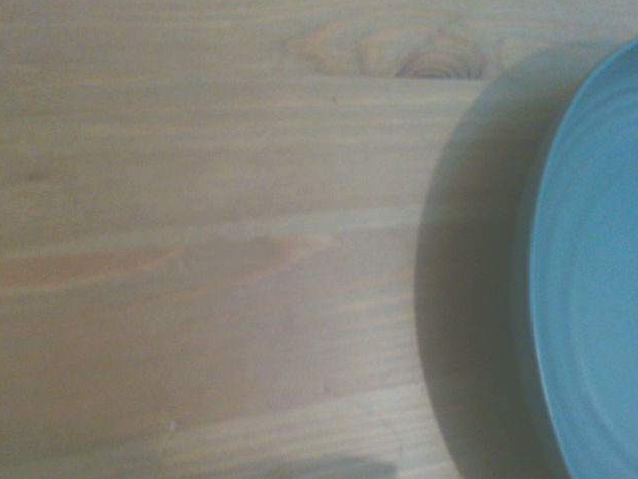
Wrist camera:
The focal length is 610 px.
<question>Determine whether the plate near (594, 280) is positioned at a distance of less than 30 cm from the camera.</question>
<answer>Yes</answer>
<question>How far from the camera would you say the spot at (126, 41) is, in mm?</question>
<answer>168 mm</answer>
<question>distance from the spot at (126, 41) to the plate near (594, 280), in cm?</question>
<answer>16.5 cm</answer>
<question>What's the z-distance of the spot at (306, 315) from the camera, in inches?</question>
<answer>6.9 in</answer>
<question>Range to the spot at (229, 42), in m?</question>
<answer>0.178 m</answer>
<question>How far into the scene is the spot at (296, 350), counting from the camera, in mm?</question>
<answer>172 mm</answer>
